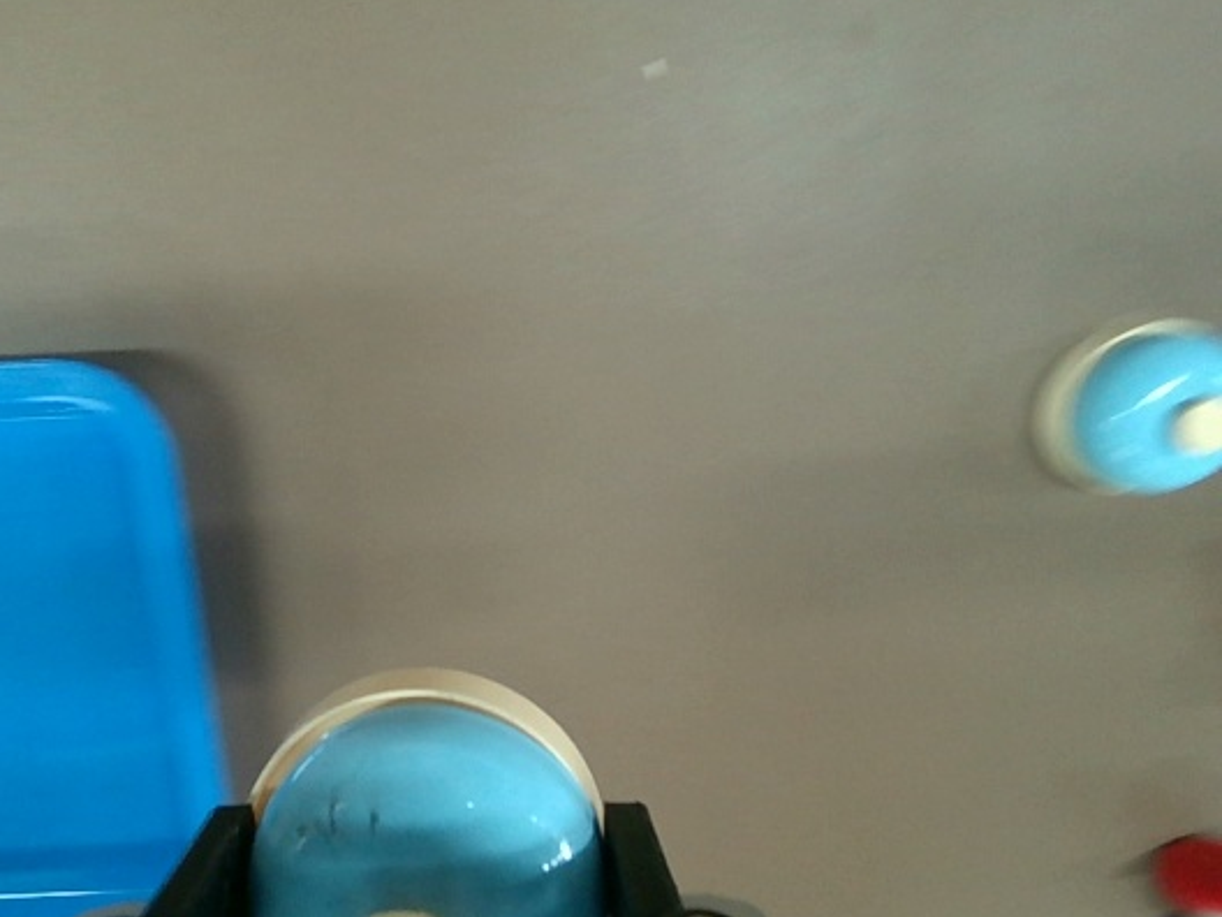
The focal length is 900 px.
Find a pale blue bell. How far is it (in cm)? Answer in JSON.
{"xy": [427, 864], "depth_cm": 12.6}
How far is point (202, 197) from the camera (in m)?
0.313
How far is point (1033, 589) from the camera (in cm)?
36.1
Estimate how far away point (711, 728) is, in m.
0.379
